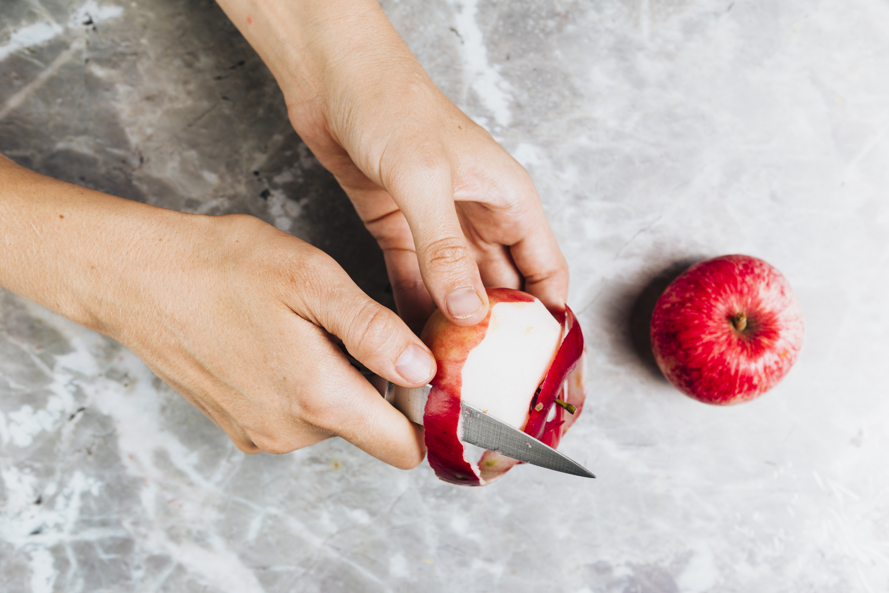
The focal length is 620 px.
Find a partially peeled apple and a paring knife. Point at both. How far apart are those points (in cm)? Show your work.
Partially peeled apple: at (502, 380), depth ≈ 26.0 cm
Paring knife: at (487, 431), depth ≈ 25.8 cm
Offset in the image plane ≈ 2.2 cm
Depth offset = 26.0 - 25.8 = 0.2 cm
Distance = √(offset in the image plane² + depth offset²) = √(2.2² + 0.2²) = 2.2 cm
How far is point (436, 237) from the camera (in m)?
0.249
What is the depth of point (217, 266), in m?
0.260
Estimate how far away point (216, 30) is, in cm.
34.0
